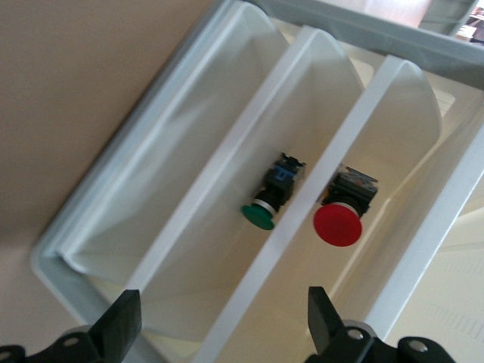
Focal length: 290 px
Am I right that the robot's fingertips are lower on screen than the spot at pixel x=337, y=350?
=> no
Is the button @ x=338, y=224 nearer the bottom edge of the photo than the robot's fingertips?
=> no
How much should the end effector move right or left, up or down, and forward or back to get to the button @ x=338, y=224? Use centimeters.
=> 8.9 cm right, 2.1 cm up and 8.3 cm forward
